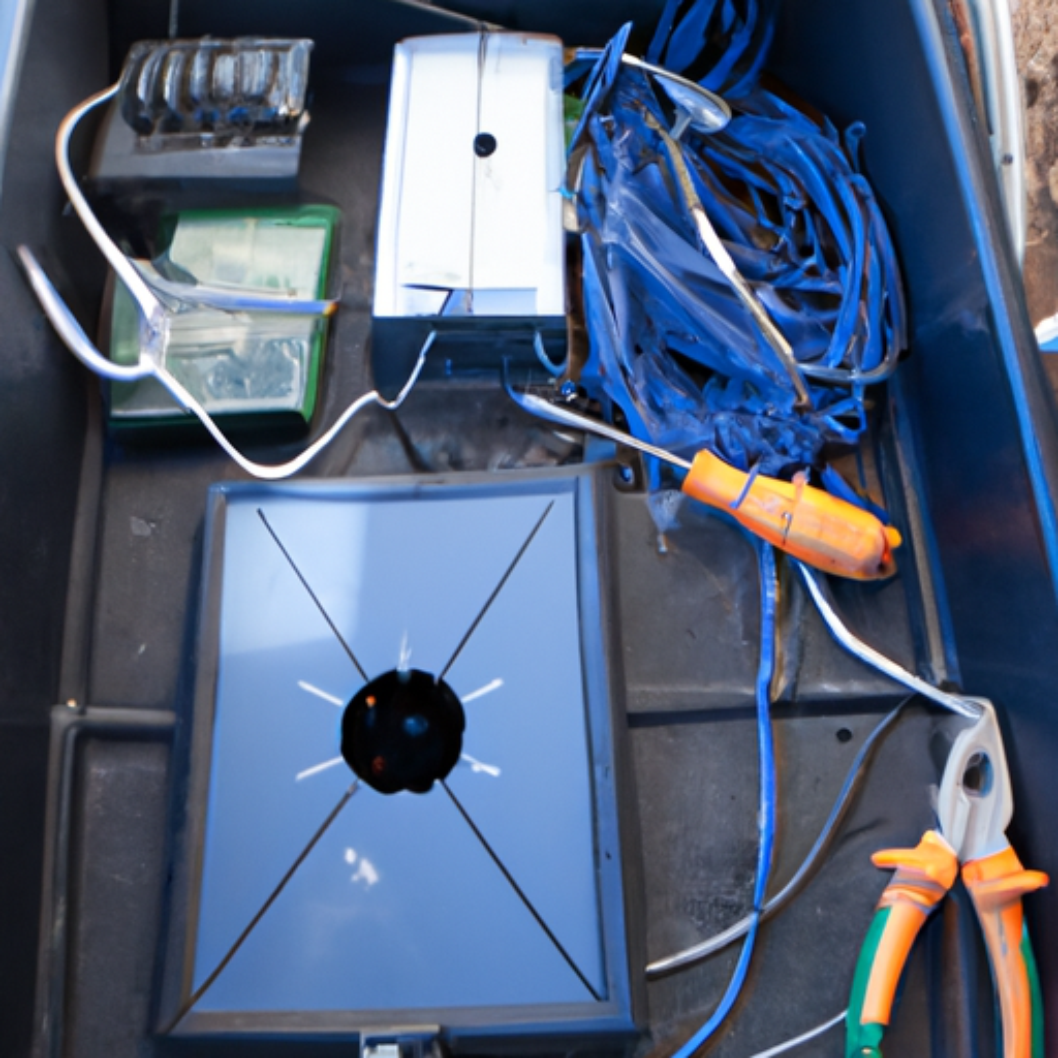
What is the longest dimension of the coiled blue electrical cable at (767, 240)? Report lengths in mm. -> approx. 265 millimetres
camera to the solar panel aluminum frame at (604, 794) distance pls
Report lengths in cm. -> approx. 73.5 centimetres
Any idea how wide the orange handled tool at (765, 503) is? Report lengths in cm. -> approx. 3.0 centimetres
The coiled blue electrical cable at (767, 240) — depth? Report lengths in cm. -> approx. 83.4 centimetres
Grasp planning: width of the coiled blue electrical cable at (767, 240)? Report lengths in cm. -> approx. 16.7 centimetres
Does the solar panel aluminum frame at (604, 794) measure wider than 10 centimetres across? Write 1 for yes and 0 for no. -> 1
